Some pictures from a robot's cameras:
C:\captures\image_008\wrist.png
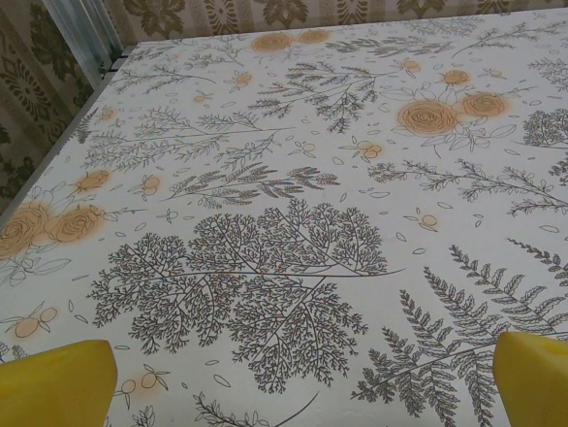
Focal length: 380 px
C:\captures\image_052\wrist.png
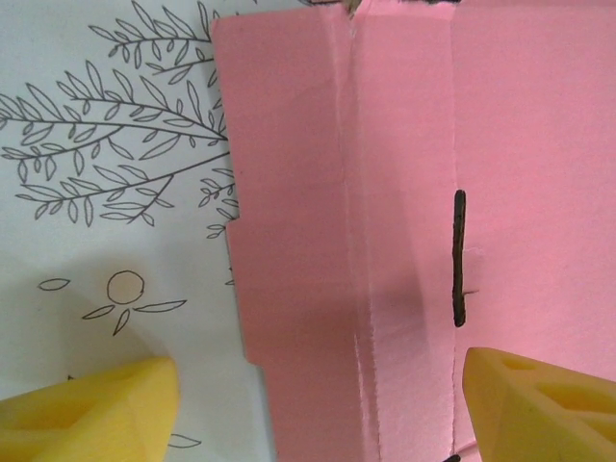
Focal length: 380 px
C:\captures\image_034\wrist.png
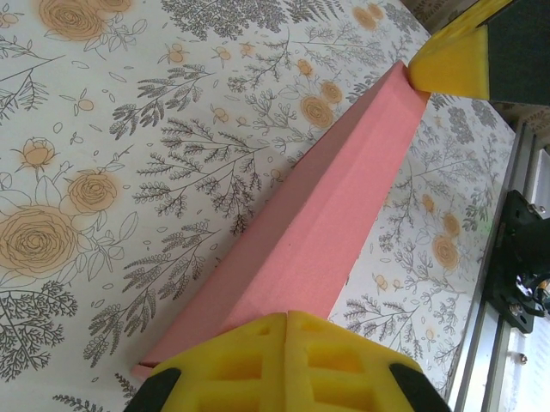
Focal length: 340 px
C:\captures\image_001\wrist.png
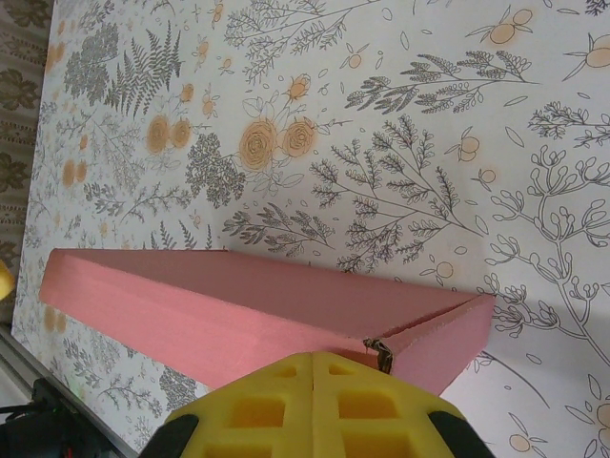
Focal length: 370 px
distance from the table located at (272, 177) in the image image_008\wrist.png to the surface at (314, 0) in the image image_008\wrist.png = 25.3cm
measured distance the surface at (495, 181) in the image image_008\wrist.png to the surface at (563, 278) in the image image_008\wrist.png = 6.5cm
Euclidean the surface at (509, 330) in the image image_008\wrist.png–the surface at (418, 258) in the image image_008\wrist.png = 5.0cm
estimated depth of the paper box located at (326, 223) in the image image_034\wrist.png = 12.7cm
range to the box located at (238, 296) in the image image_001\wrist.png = 13.1cm
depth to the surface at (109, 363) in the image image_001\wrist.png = 41.2cm
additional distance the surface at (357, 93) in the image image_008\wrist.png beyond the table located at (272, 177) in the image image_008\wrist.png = 4.8cm
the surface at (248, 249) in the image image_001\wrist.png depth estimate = 29.6cm
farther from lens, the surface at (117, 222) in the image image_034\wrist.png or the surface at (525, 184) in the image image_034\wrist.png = the surface at (525, 184) in the image image_034\wrist.png
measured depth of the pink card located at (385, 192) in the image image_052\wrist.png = 9.2cm
